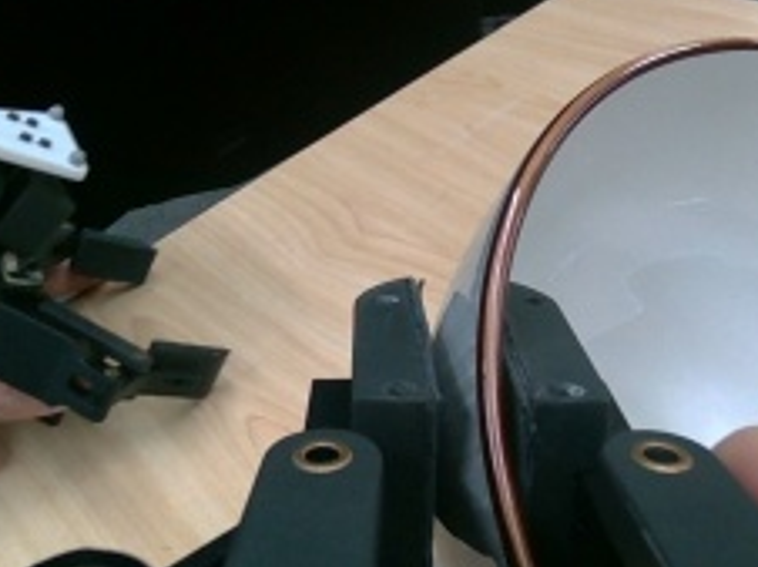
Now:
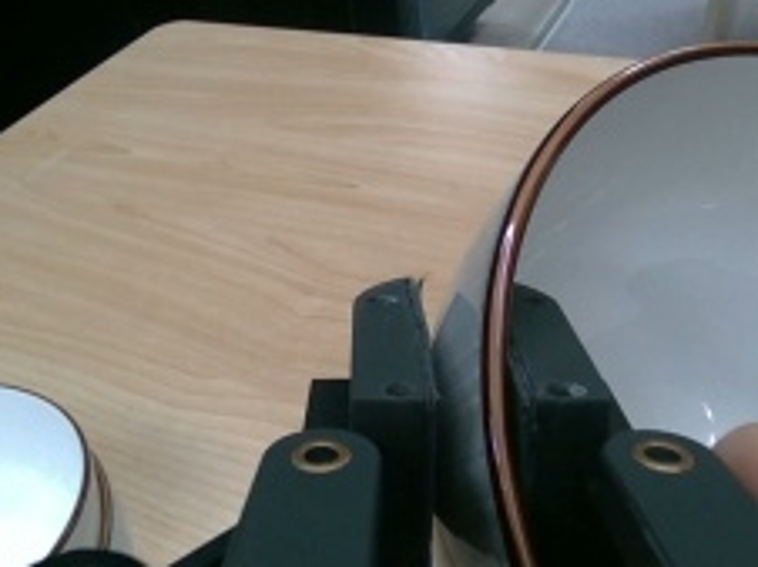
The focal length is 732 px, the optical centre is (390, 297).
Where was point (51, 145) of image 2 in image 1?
[495, 94]
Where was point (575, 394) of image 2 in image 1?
on the gripper
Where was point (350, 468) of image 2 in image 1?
on the gripper
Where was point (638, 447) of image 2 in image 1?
on the gripper
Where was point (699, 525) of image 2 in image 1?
on the gripper
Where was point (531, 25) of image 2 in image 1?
out of view
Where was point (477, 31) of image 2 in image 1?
out of view
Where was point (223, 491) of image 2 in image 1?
out of view
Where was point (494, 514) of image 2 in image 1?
on the gripper
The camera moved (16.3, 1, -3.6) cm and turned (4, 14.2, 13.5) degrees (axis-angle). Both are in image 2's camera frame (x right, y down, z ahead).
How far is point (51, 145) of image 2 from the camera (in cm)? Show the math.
Same point in image 1: (495, 94)
Lens distortion: small
With the camera's turn undone = (495, 94) rotated by (-4, -14.2, -13.5) degrees = (270, 150)
Parallax in x = 270 - 51 = 219 px
Pixels from centre = 270 - 390 = -120 px
Depth = (focal length · move right - pixels from centre · move ahead) / parallax = (732 · 16.3 - (-120) · (-3.6)) / 219 = (11931.6 - 432) / 219 = 11499.6 / 219 = 52.5 cm
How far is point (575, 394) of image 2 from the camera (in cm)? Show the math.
Same point in image 1: it moves with the camera, so can't triangulate
Depth ≈ 7.6 cm
